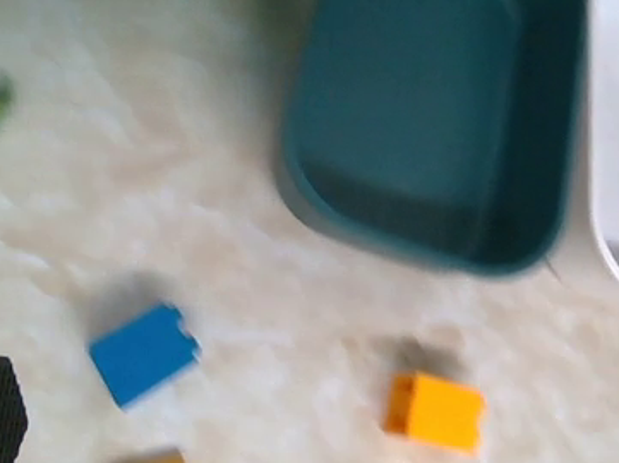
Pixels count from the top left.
**Question:** If this image had been mistakenly mirrored left-to-right, on which side of the blue brick at [148, 350] would the yellow brick at [434, 410] appear, right or left?
**Answer:** left

**Question:** Suppose the yellow brick at [434, 410] and a cup placed at the exact middle of the image trade positions. Which way does the yellow brick at [434, 410] travel, left or right?
**Answer:** left

**Question:** If someone looks at this photo as it is, which side, right or left, should they search for the blue brick at [148, 350]?
**Answer:** left

